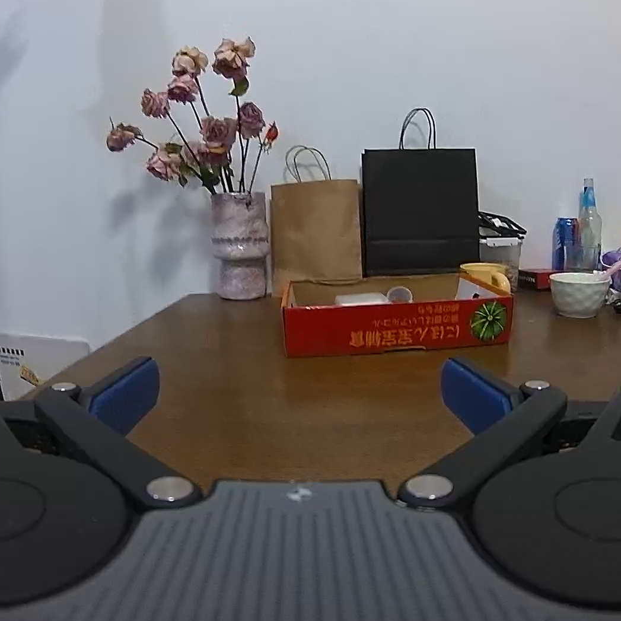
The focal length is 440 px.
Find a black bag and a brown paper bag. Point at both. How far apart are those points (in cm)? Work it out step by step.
Black bag: pixel (420, 211), depth: about 92.8 cm
Brown paper bag: pixel (316, 238), depth: about 99.9 cm
Difference in the image plane: about 22.9 cm
Depth difference = 99.9 - 92.8 = 7.1 cm
Distance = sqrt(difference in the image plane^2 + depth difference^2) = sqrt(22.9^2 + 7.1^2) = 24.0 cm
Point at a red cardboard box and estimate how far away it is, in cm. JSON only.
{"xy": [397, 330], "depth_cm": 57.8}
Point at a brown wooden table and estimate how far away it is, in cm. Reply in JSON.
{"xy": [304, 401], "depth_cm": 44.5}
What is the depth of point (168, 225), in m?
1.10
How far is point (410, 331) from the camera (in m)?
0.58
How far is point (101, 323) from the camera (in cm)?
115.3
